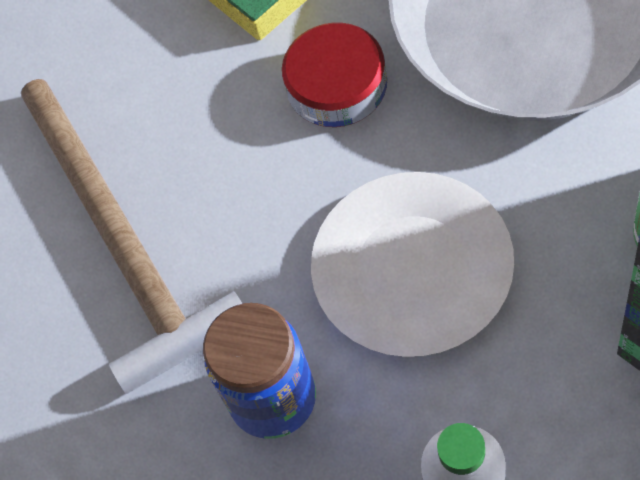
**Question:** How wide is the jar at (259,370) where the fingers would close on it?
**Answer:** 6.5 cm

**Question:** Which is farther out, the jar at (259,370) or the hammer?
**Answer:** The hammer

**Question:** Find the true width of the can.
**Answer:** 8.5 cm

